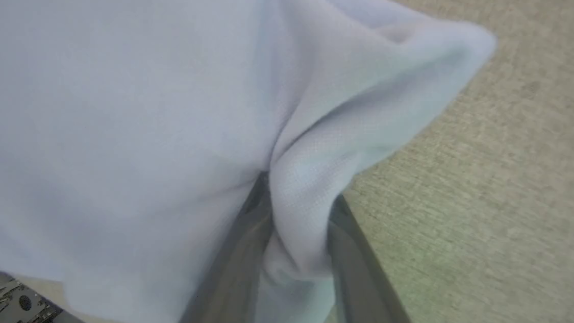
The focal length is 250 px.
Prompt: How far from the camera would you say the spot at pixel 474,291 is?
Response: about 8.6 centimetres

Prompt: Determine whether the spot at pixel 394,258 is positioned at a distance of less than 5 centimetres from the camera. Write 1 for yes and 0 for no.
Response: 0

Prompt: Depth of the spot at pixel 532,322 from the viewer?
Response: about 8.4 centimetres

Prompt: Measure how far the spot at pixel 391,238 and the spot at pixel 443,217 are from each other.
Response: about 1.8 centimetres

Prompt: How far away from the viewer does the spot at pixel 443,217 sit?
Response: about 8.4 centimetres

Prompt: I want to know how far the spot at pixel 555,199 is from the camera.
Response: about 7.8 centimetres

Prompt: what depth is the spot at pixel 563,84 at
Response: about 7.2 centimetres

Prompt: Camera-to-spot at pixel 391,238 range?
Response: about 8.7 centimetres

